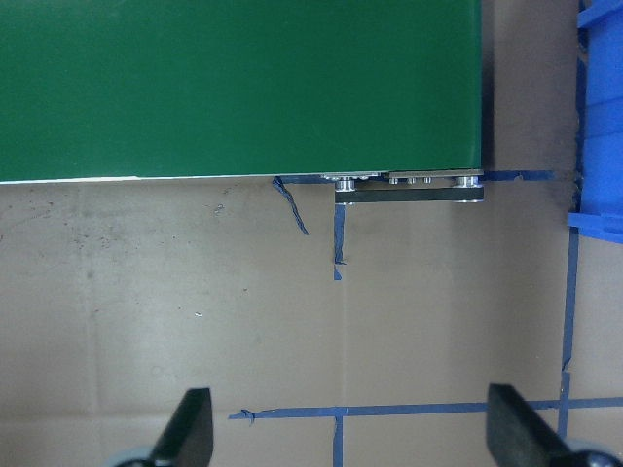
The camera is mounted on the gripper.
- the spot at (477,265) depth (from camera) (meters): 0.46
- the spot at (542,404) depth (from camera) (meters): 0.48
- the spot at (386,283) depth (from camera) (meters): 0.46
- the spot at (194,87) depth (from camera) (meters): 0.36
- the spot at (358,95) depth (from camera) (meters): 0.37
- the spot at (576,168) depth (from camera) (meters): 0.45
